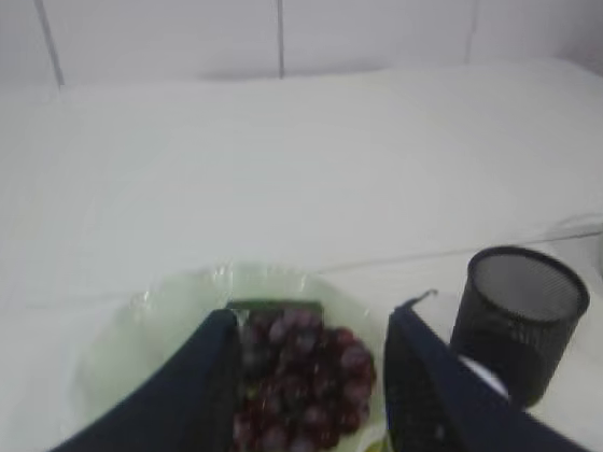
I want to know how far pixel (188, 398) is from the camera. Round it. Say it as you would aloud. Eight centimetres.
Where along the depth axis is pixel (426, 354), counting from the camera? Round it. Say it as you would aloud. Ten centimetres.
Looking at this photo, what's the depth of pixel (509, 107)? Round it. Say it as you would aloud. Eighty-nine centimetres.
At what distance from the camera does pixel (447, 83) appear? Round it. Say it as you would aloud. Ninety-eight centimetres.
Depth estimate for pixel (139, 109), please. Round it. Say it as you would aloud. Eighty-six centimetres.
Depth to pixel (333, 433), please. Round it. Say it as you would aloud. Thirty-three centimetres.
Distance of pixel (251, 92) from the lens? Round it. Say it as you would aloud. Ninety-two centimetres.
